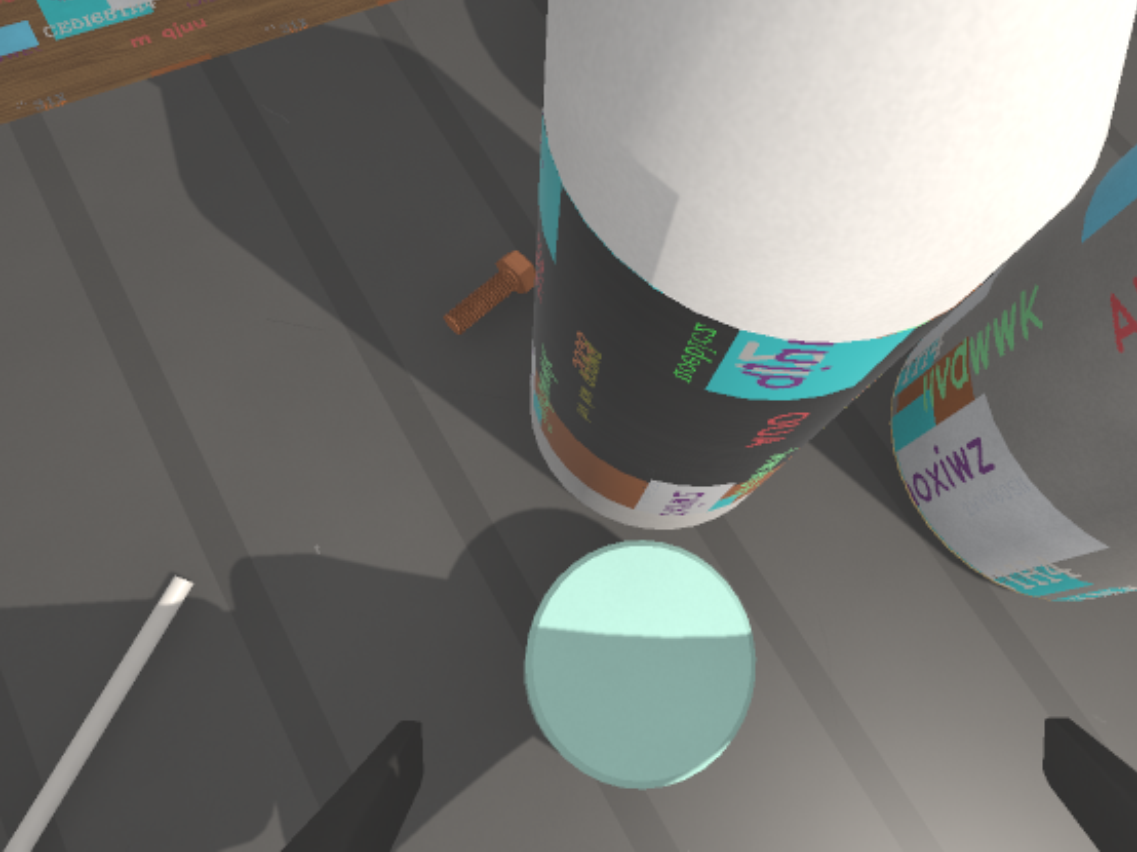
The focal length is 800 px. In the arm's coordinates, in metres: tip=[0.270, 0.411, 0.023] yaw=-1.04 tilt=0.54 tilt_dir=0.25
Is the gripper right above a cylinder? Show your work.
Cylinder: at (639, 664)
Going straight down, the gripper lands at: (696, 739)
Error right in the image ≈ -0.010 m
Error up in the image ≈ 0.012 m
Image right, in the arm's axes = (cos(yaw), sin(yaw)) = (cos(-1.04), sin(-1.04)) = (0.506, -0.862)
Image up, in the arm's axes = (-sin(yaw), cos(yaw)) = (0.862, 0.506)
Move = error right * image right + error up * image up = -0.010 * (0.506, -0.862) + 0.012 * (0.862, 0.506) = (0.005, 0.015) m
Goal = tip + move = (0.270, 0.411) + (0.005, 0.015) = (0.275, 0.426) m
Distance to move = sqrt(0.005^2 + 0.015^2) = 0.016 m
Lined up (within 0.02 m)? 0.016 < 0.02, so yes
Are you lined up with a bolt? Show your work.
Bolt: at (493, 290)
Going straight down, the gripper lands at: (696, 739)
Error right in the image ≈ -0.043 m
Error up in the image ≈ 0.095 m
Image right, in the arm's axes = (cos(yaw), sin(yaw)) = (cos(-1.04), sin(-1.04)) = (0.506, -0.862)
Image up, in the arm's axes = (-sin(yaw), cos(yaw)) = (0.862, 0.506)
Move = error right * image right + error up * image up = -0.043 * (0.506, -0.862) + 0.095 * (0.862, 0.506) = (0.060, 0.085) m
Goal = tip + move = (0.270, 0.411) + (0.060, 0.085) = (0.330, 0.496) m
Distance to move = sqrt(0.060^2 + 0.085^2) = 0.104 m
Lined up (within 0.02 m)? 0.104 >= 0.02, so no
